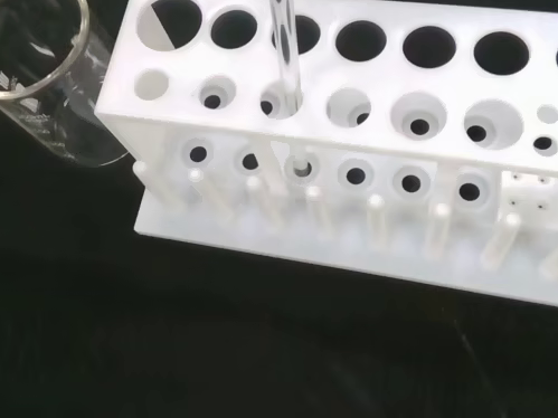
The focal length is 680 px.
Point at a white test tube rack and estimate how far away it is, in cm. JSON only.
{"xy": [462, 144], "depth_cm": 26.4}
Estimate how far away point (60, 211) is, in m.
0.380
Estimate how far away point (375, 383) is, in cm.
32.0
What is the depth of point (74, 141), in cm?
35.3
